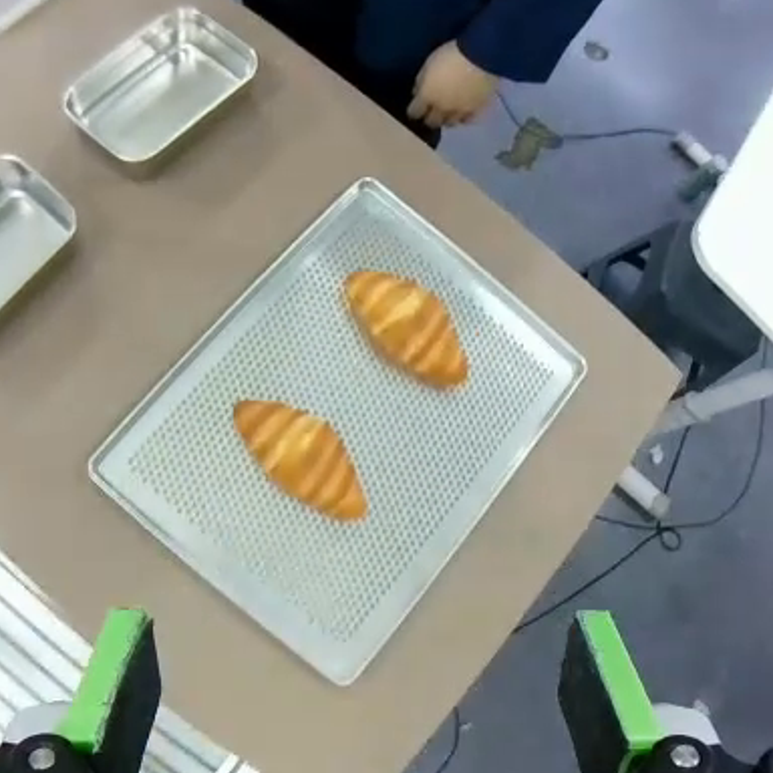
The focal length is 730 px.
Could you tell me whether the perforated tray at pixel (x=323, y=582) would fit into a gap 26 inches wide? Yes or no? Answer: Yes
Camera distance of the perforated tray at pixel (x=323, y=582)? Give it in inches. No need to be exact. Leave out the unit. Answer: 25
